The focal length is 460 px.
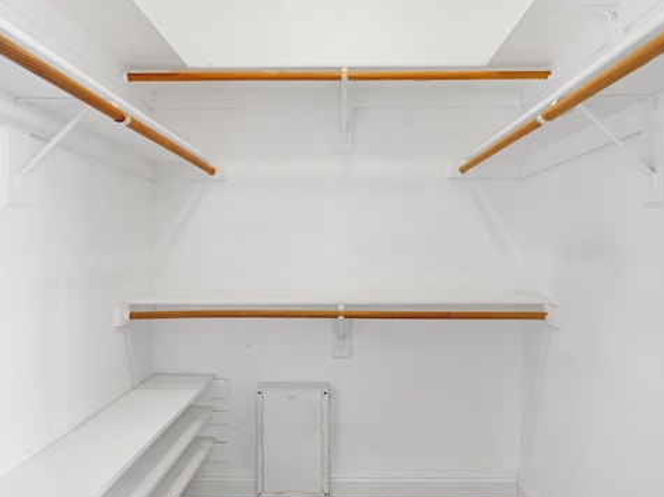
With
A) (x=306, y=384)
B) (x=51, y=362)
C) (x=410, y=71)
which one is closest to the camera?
(x=51, y=362)

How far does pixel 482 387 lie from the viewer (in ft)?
7.05

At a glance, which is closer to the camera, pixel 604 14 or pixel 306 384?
pixel 604 14

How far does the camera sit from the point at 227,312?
1.78 m

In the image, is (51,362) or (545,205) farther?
(545,205)

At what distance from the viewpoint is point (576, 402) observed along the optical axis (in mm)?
1611

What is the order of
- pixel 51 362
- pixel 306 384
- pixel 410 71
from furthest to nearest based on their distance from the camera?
pixel 306 384 > pixel 410 71 > pixel 51 362

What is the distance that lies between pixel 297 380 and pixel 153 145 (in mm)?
1222

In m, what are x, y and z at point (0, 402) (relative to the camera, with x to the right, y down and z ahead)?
(-0.82, 0.38, 1.14)

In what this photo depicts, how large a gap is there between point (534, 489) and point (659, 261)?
1272 mm

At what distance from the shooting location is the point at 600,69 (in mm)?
955

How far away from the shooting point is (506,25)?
2.16m

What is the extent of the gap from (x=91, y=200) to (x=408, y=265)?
52.8 inches

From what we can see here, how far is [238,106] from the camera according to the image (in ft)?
7.04

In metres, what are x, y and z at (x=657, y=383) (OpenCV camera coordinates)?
(0.84, 0.35, 1.18)

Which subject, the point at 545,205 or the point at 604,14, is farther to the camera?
the point at 545,205

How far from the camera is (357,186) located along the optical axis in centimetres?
216

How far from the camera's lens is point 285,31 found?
2.17m

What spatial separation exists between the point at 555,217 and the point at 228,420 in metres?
1.70

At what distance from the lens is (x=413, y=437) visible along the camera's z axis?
7.08 ft

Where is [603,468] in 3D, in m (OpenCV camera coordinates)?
(0.85, 0.69, 1.44)

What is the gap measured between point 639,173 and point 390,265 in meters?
1.10

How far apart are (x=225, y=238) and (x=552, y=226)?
142 centimetres
